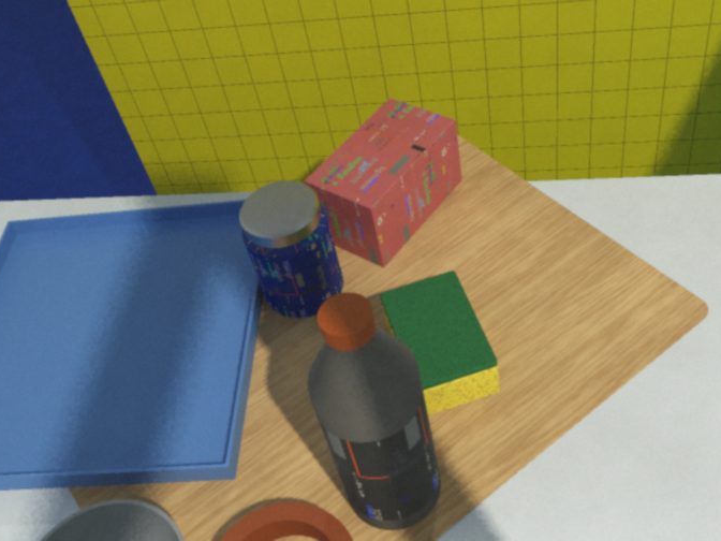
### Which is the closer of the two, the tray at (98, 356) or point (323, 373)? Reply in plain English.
Point (323, 373) is the nearer one.

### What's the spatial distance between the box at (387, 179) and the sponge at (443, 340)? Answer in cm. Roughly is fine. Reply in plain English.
It comes to 15 cm.

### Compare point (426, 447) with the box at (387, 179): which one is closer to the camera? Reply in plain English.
Should be point (426, 447).

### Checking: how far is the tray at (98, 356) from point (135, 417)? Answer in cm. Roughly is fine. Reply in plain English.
Estimated: 8 cm.

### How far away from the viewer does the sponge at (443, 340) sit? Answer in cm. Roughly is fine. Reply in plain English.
The depth is 63 cm.

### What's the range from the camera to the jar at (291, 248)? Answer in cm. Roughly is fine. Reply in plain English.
Its depth is about 66 cm.

